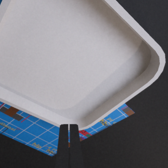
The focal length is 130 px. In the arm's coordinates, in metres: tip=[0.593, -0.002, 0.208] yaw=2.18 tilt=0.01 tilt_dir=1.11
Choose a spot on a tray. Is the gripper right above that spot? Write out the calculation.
Tray: at (65, 50)
Going straight down, the gripper lands at: (67, 61)
Gap right in the picture ≈ -0.004 m
Gap up in the picture ≈ 0.017 m
Picture right, in the arm's axes = (cos(yaw), sin(yaw)) = (cos(2.18), sin(2.18)) = (-0.572, 0.820)
Picture up, in the arm's axes = (-sin(yaw), cos(yaw)) = (-0.820, -0.572)
Move = gap right × picture right + gap up × picture up = -0.004 × (-0.572, 0.820) + 0.017 × (-0.820, -0.572) = (-0.012, -0.013) m
Goal = tip + move = (0.593, -0.002) + (-0.012, -0.013) = (0.581, -0.015) m
Length of the move = √((-0.012)² + (-0.013)²) = 0.018 m
Lined up (within 0.02 m)? 0.018 < 0.02, so yes
